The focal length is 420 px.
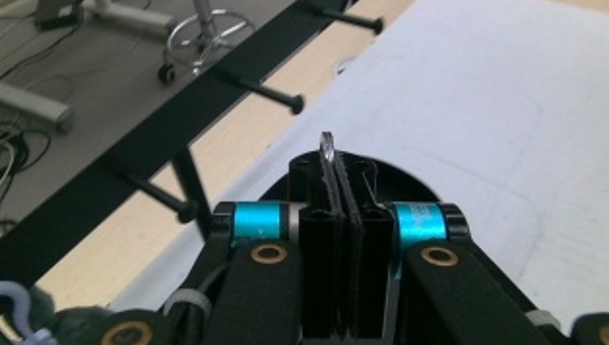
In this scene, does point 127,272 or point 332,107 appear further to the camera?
point 332,107

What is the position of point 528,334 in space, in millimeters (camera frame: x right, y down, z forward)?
(27, 19, 51)

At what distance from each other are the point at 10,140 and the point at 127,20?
27.43 inches

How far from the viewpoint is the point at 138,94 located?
4.936ft

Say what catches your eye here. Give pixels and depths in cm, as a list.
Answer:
- peg [268, 97]: 18.3 cm

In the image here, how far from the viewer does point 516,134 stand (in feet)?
1.337

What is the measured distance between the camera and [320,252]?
0.080m

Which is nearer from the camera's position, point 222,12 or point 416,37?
point 416,37

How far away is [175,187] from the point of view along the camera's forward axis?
41.2cm

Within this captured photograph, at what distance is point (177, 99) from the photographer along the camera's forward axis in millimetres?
174

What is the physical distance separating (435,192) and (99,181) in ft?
0.945

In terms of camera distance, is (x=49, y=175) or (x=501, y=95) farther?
(x=49, y=175)

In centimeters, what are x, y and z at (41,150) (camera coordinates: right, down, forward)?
(-87.3, -7.4, 135.5)

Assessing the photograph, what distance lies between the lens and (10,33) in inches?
72.05

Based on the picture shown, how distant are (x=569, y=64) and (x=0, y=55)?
6.781ft

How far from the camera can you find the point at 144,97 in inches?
58.55

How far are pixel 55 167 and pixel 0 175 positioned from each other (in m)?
0.166

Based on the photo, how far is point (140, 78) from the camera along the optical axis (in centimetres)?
155.8
